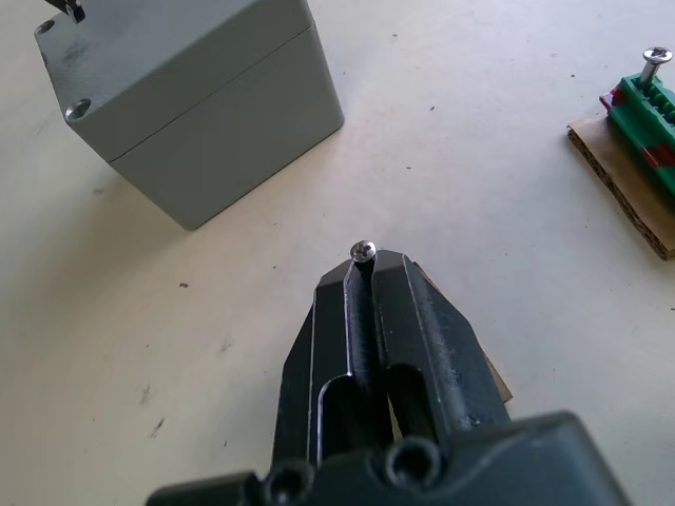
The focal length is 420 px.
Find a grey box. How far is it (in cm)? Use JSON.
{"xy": [197, 95], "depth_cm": 11.9}
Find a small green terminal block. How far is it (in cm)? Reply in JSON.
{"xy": [640, 104], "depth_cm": 11.8}
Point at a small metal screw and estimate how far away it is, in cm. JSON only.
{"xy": [364, 250], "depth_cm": 10.6}
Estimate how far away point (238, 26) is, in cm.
11.2
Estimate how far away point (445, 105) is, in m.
0.149
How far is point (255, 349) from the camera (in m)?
0.125
